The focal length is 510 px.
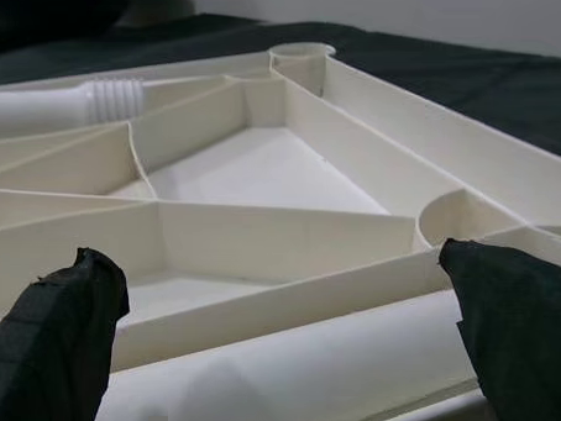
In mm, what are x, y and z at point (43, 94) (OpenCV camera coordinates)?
(-130, -64, 271)

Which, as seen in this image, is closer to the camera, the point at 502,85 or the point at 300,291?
the point at 300,291

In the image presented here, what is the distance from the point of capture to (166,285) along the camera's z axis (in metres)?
0.194

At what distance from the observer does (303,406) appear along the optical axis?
4.40 inches

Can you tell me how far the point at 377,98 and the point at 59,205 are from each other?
198 millimetres

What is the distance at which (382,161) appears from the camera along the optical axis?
243 mm

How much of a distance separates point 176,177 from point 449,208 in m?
0.150

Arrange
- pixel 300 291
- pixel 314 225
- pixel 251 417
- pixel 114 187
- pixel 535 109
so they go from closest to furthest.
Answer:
pixel 251 417 < pixel 300 291 < pixel 314 225 < pixel 114 187 < pixel 535 109

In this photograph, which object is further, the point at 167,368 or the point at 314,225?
the point at 314,225

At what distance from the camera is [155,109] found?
0.949 ft

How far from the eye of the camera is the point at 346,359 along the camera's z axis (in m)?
0.121

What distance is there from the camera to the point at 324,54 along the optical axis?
0.378 m

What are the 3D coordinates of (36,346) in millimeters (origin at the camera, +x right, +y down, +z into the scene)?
(-32, 18, 65)

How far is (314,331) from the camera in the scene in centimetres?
12.8

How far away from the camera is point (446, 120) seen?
25.0 cm

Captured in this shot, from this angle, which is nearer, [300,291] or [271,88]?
[300,291]

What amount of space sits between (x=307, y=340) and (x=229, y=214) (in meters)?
0.073

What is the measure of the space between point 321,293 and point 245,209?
0.054 metres

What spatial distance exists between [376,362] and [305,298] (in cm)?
2.9

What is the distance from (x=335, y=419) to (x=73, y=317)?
0.062 metres

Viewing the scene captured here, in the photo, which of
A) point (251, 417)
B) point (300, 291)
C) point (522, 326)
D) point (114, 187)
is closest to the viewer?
point (522, 326)

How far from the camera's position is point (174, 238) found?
0.195 meters

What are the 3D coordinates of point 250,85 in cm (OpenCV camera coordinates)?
(-1.9, -8.2, 33.3)
